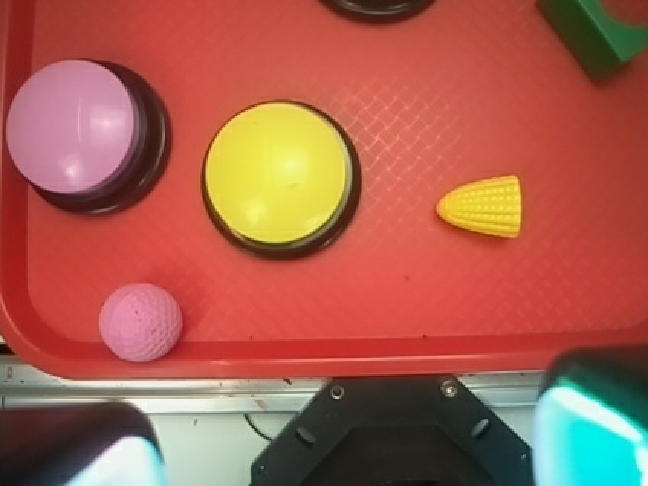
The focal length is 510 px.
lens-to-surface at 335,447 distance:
26 centimeters
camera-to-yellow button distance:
26 centimeters
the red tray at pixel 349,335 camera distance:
29 centimeters
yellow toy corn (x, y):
482,205
